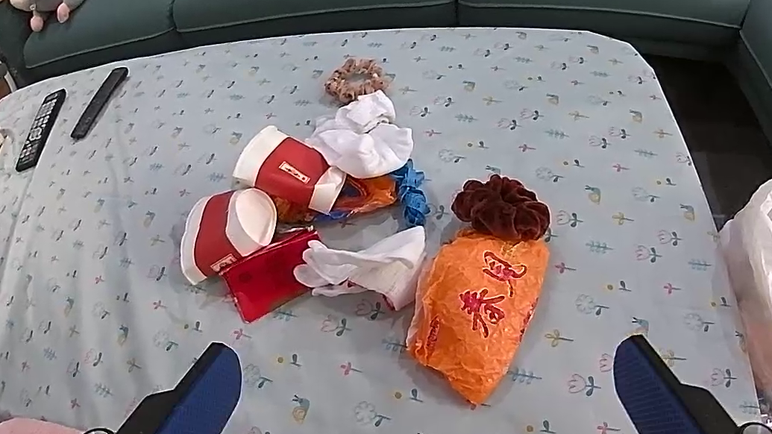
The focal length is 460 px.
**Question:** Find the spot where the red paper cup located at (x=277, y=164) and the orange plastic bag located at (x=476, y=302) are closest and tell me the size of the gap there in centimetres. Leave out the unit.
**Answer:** 9.6

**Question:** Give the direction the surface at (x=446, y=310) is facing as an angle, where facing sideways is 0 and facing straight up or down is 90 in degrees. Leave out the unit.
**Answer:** 67

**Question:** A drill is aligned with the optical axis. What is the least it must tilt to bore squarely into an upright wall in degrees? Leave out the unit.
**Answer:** 53

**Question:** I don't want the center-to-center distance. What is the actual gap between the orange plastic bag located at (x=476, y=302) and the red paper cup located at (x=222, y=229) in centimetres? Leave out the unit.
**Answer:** 12.8

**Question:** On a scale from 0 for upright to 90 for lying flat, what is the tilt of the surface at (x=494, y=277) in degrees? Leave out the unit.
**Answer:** 75

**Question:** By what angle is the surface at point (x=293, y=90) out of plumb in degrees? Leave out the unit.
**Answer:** 90

